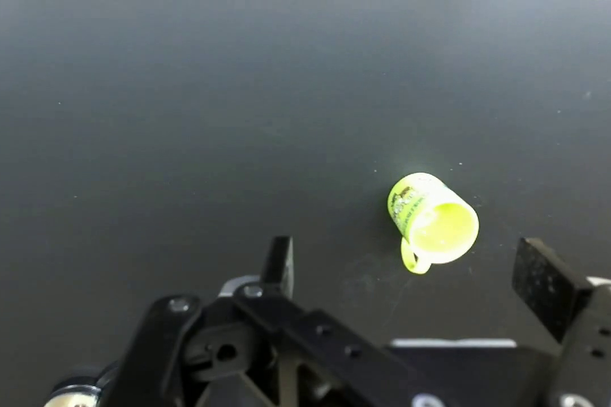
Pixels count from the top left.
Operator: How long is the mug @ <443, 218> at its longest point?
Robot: Approximately 12.7 cm
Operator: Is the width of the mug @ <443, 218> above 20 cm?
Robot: No
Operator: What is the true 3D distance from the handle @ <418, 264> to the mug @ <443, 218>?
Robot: Approximately 6.9 cm
